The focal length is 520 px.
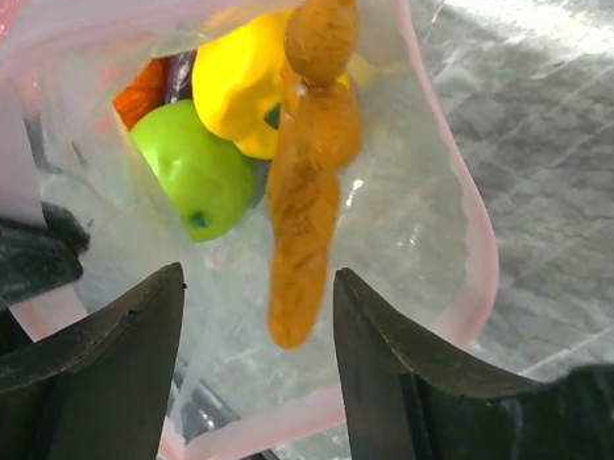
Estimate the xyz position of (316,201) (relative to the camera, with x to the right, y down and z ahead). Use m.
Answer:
(0.003, -0.008, 0.148)

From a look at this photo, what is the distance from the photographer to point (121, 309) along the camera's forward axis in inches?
4.15

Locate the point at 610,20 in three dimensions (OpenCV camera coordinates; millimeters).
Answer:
(129, -89, 224)

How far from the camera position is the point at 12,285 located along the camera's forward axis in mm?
111

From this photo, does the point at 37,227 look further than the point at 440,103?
No

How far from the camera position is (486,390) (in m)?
0.07

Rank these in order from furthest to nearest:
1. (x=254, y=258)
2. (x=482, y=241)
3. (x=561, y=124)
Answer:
(x=254, y=258) > (x=482, y=241) > (x=561, y=124)

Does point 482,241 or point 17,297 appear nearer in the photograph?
point 17,297

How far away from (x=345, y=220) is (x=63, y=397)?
0.840 feet

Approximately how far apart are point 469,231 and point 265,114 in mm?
121

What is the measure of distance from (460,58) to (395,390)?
228 mm

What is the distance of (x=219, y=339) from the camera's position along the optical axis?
399 mm

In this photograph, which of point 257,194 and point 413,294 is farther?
point 257,194

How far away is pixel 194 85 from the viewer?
0.26m

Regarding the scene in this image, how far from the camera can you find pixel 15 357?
0.264ft

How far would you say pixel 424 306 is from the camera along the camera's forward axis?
0.968 feet

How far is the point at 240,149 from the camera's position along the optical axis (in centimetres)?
28.2

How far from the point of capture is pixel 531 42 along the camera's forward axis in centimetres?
24.2

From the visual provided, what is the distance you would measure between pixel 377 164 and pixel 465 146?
0.166ft

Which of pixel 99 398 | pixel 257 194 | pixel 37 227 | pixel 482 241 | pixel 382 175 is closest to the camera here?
pixel 99 398

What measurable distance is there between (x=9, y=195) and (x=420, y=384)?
0.09m

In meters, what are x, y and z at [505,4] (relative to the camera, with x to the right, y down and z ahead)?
(0.093, -0.106, 0.246)
